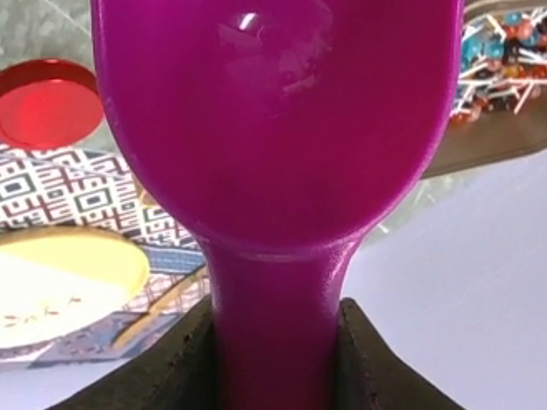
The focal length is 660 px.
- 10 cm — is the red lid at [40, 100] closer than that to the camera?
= nope
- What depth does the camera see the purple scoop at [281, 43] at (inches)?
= 4.0
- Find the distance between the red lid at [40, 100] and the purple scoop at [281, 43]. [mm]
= 279
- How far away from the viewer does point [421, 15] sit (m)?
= 0.104
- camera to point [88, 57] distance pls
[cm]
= 35.3
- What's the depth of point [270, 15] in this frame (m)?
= 0.102
